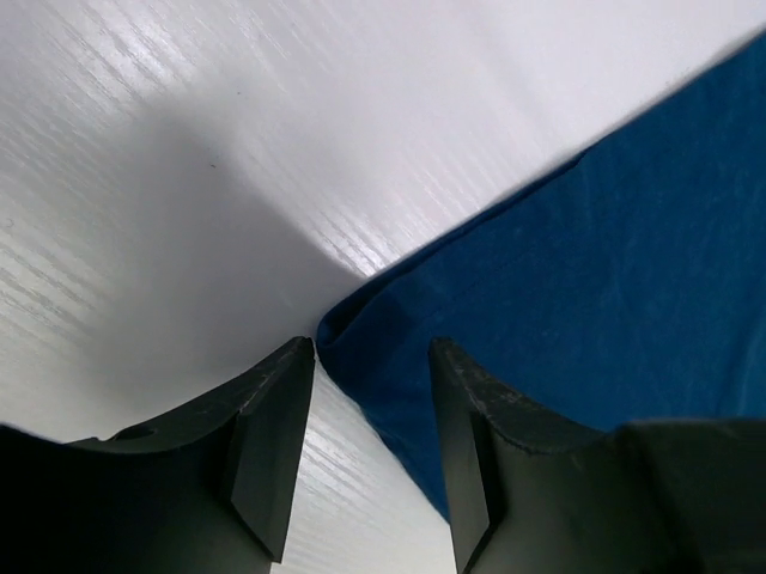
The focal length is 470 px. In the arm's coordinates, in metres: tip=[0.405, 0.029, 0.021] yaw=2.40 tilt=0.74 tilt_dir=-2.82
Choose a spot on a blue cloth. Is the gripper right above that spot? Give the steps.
Blue cloth: at (605, 289)
Going straight down, the gripper lands at: (359, 337)
Gap right in the image: about 0.111 m
Gap up in the image: about 0.005 m
Image right, in the arm's axes = (cos(yaw), sin(yaw)) = (cos(2.40), sin(2.40)) = (-0.737, 0.675)
Image up, in the arm's axes = (-sin(yaw), cos(yaw)) = (-0.675, -0.737)
Move = gap right * image right + gap up * image up = 0.111 * (-0.737, 0.675) + 0.005 * (-0.675, -0.737) = (-0.085, 0.071) m
Goal = tip + move = (0.405, 0.029) + (-0.085, 0.071) = (0.320, 0.100) m
Length of the move = sqrt((-0.085)^2 + 0.071^2) = 0.111 m
Lined up (within 0.02 m)? 0.111 >= 0.02, so no
